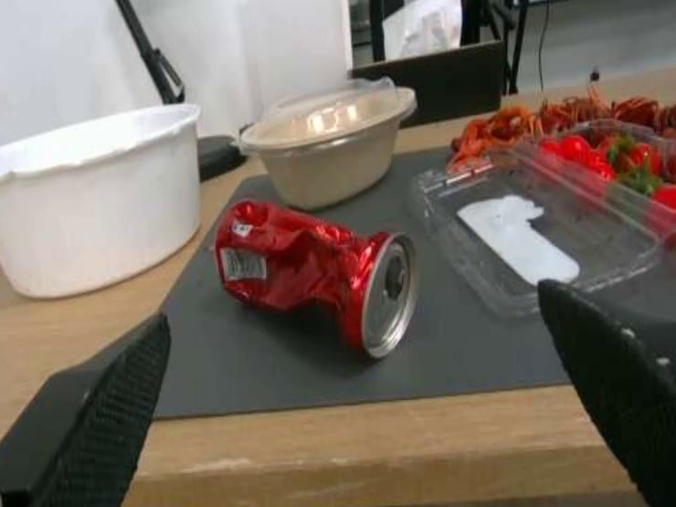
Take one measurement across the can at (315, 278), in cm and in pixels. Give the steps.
Real size ≈ 13.2 cm
Edges: (215, 256), (417, 302)
Size in the image = sqrt((417 - 215)^2 + (302 - 256)^2) = 207 px
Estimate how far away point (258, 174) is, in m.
0.593
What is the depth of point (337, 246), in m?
0.234
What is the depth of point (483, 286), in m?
0.268
